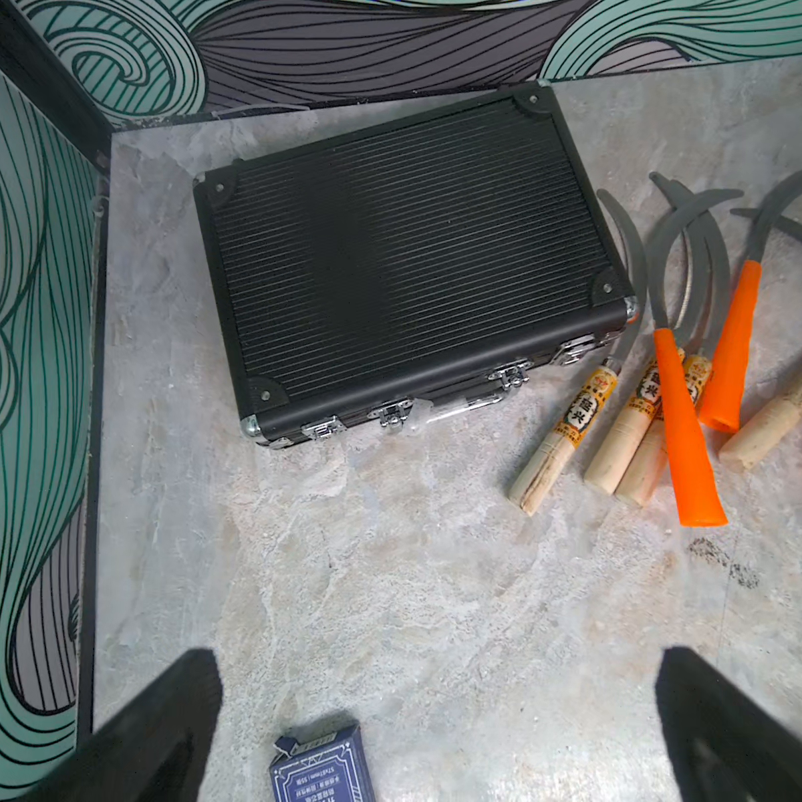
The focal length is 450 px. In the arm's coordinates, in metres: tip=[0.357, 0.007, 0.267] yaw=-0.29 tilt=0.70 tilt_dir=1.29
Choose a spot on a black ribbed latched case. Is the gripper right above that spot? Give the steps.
Black ribbed latched case: at (414, 262)
Where the gripper would land: (439, 561)
Error right in the picture: about -0.016 m
Error up in the picture: about 0.203 m
Picture right, in the arm's axes = (cos(yaw), sin(yaw)) = (cos(-0.29), sin(-0.29)) = (0.958, -0.286)
Picture up, in the arm's axes = (-sin(yaw), cos(yaw)) = (0.286, 0.958)
Move = error right * picture right + error up * picture up = -0.016 * (0.958, -0.286) + 0.203 * (0.286, 0.958) = (0.043, 0.199) m
Target = tip + move = (0.357, 0.007) + (0.043, 0.199) = (0.400, 0.206) m
Length of the move = sqrt(0.043^2 + 0.199^2) = 0.204 m
Lined up (within 0.02 m)? 0.204 >= 0.02, so no
